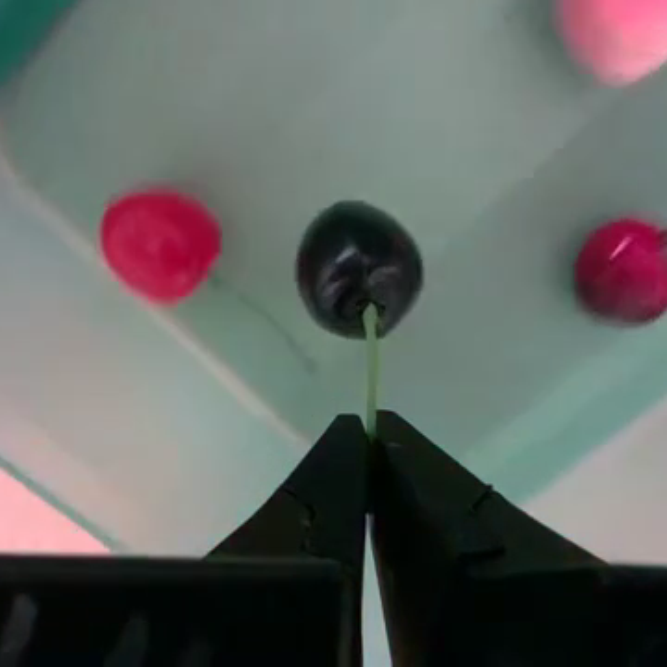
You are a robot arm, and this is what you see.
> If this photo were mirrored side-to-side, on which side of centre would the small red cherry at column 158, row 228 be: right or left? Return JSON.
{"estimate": "right"}
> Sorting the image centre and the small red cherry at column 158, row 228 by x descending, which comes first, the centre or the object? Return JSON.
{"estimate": "the centre"}
